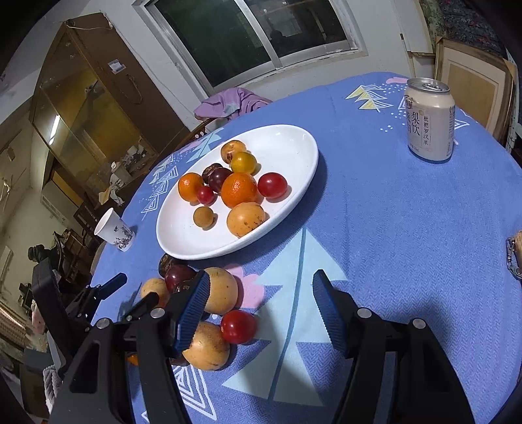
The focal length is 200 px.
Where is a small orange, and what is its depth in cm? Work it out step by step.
Pixel: (191, 181)
Endpoints: (184, 200), (194, 172)
Apparent span = √((194 − 184)² + (200 − 172)²) = 30 px
True span ≈ 4.5 cm
Distance from the camera = focal length × true span ÷ apparent span = 200 × 4.5 ÷ 30 = 30.0 cm
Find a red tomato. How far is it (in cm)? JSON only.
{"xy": [238, 324], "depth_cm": 14.0}
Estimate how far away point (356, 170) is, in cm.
21.5
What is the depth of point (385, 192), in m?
0.179
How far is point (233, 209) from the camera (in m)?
0.205
